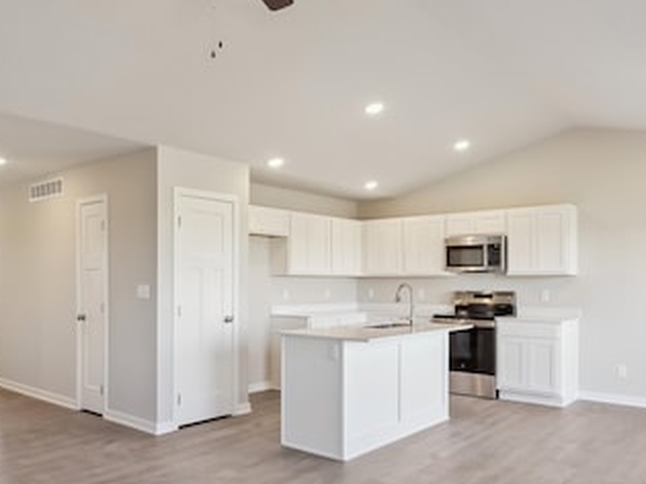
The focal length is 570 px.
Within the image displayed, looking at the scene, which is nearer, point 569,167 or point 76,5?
point 76,5

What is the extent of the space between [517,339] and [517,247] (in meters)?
1.08

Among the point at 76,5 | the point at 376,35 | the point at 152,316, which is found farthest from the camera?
the point at 152,316

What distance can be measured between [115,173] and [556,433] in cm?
472

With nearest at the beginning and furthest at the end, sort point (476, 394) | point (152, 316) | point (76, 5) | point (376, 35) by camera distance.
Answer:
point (76, 5), point (376, 35), point (152, 316), point (476, 394)

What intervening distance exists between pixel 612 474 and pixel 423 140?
3.75m

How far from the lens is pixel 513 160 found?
698 cm

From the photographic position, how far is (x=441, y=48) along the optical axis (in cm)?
442

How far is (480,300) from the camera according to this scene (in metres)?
6.88

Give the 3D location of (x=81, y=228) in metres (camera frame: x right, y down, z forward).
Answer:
(-2.50, -0.12, 5.96)

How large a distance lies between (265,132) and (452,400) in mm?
3531

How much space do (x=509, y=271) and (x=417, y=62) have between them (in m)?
3.01

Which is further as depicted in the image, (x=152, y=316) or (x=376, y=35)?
(x=152, y=316)

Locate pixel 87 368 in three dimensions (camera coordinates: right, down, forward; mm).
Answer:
(-2427, 1317, 5840)

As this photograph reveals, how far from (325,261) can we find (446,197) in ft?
5.95

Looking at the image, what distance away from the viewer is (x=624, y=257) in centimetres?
608

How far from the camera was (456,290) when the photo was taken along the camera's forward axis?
736 cm

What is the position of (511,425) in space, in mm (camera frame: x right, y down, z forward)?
(1749, 1705, 5132)

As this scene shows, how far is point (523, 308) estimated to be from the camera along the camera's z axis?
6728 millimetres

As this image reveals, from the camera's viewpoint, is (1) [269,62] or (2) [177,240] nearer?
(1) [269,62]

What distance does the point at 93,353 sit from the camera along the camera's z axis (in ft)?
18.9

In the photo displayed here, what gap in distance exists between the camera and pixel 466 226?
6.96 metres

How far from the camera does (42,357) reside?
254 inches
